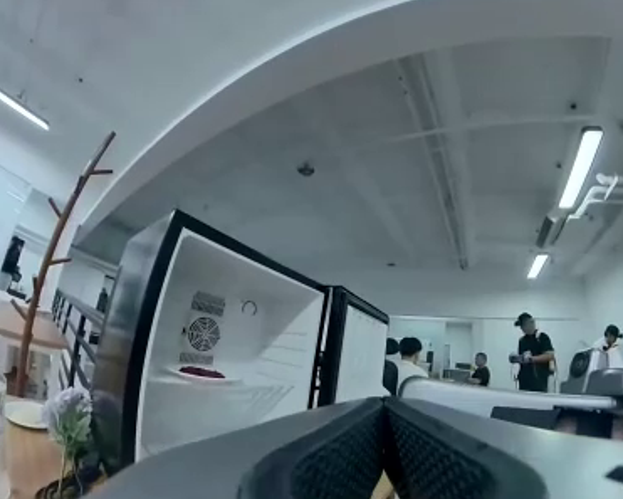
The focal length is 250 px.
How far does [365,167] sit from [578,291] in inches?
215.47

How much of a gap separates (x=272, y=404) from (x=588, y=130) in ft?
8.99

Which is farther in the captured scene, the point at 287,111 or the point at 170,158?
the point at 287,111

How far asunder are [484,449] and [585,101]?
10.310ft

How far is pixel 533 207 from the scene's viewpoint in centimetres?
287.0

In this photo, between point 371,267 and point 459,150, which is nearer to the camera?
point 459,150

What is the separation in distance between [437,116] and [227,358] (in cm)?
268.6

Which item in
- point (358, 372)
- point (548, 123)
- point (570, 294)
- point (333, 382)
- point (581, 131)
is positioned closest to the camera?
point (333, 382)

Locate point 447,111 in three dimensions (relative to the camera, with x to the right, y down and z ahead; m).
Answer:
(1.275, -1.427, 2.155)

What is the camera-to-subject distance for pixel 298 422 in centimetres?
8.3

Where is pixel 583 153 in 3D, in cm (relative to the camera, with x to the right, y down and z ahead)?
(227.8, -95.1, 137.1)

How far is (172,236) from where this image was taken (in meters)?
0.38

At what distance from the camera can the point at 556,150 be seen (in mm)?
1975

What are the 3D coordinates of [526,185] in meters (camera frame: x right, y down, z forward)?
(2.812, -0.963, 2.612)

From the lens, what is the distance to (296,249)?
5.43m

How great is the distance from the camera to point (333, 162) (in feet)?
10.49

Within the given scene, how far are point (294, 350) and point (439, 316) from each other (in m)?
4.98

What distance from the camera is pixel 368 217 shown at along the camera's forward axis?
4083mm

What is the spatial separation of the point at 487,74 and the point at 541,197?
83.67 inches

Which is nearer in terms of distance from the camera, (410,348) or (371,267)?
(410,348)

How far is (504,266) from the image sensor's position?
4.54 metres

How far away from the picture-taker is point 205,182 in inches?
160.72

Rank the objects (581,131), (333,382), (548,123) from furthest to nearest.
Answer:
(548,123) → (581,131) → (333,382)
